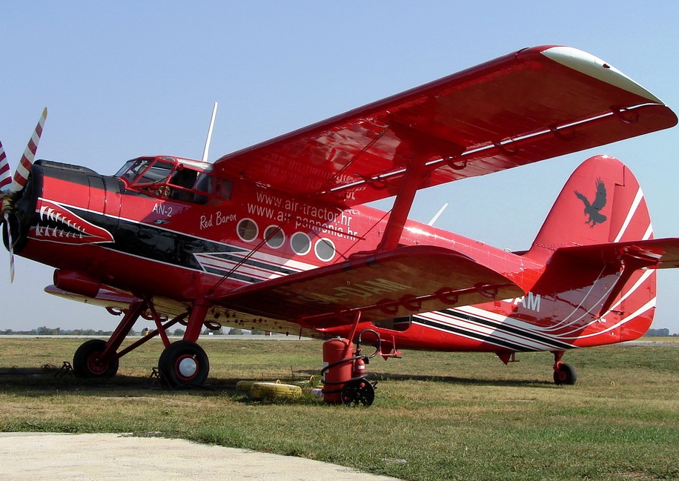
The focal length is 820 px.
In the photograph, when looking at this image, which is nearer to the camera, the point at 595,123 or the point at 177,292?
the point at 595,123

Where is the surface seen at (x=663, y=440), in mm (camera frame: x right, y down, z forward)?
(2934, 1811, 7344)

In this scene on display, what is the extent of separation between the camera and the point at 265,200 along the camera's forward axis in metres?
12.6

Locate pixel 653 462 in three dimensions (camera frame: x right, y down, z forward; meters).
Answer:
(2.28, 1.61, 5.90)

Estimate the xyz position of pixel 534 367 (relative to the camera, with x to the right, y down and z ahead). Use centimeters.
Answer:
(522, 340, 2183)

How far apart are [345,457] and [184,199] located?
6.99m

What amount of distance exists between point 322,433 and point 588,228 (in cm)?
1147

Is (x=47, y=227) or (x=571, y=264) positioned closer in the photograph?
(x=47, y=227)

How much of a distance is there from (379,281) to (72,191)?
4.29 meters

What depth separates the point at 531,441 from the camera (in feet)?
22.7

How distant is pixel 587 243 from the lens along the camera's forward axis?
16.9 meters

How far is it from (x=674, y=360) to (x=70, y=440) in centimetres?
2078

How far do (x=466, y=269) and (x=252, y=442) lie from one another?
4.23m

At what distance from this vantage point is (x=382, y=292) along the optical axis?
36.3ft

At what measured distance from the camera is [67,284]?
12414 millimetres

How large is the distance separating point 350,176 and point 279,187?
1.13 metres

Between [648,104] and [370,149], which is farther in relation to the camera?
[370,149]

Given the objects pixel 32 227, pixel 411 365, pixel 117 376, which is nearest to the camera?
pixel 32 227

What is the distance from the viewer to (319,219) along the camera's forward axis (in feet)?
43.0

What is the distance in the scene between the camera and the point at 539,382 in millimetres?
16363

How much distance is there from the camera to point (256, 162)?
39.0 feet

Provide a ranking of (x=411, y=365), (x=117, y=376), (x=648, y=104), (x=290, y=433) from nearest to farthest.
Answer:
(x=290, y=433) → (x=648, y=104) → (x=117, y=376) → (x=411, y=365)

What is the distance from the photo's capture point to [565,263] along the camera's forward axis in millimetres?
16163
